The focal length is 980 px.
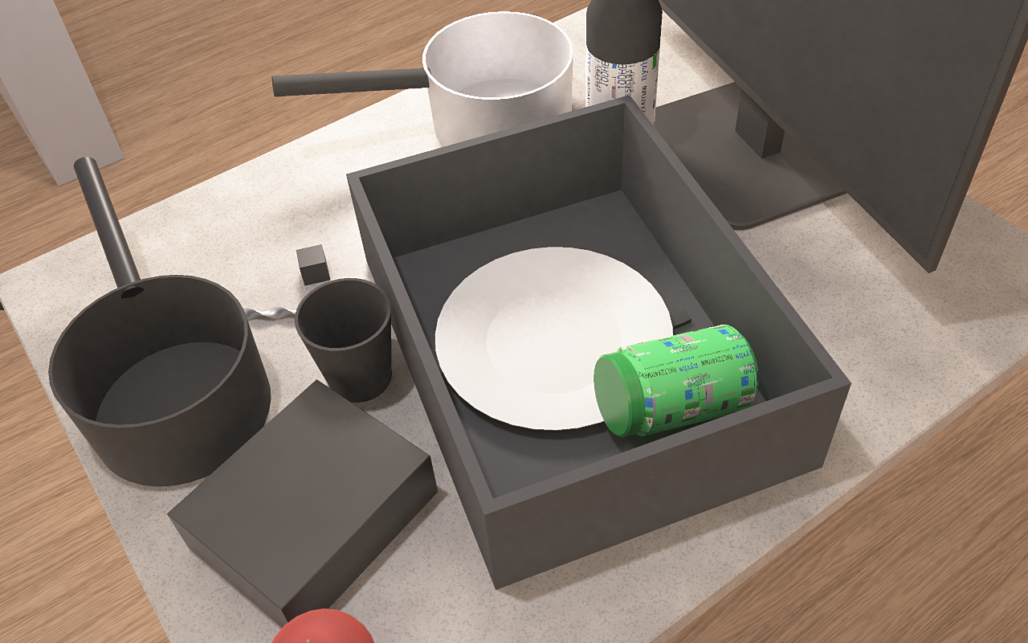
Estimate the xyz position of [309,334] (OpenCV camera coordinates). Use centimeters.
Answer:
(-18.5, 1.2, 88.7)

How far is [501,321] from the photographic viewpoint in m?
0.96

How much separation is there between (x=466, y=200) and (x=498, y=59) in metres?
0.28

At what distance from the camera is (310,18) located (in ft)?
8.44

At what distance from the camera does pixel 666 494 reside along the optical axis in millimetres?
774

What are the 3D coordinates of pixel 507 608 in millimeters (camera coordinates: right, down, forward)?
(-5, 227, 775)

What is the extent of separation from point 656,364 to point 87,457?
51.8cm

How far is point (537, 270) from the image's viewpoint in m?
0.99

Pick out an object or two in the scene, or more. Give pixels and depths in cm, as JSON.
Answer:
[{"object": "plate", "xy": [543, 333], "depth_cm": 94.9}]

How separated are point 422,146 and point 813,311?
48.6cm

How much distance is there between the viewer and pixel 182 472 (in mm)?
852

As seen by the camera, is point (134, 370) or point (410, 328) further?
point (134, 370)

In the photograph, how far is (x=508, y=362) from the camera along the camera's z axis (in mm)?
927

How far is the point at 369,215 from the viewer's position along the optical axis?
2.968 feet

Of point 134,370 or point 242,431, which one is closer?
point 242,431

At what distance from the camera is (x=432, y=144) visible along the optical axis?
1156 millimetres

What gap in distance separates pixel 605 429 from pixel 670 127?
1.398 feet
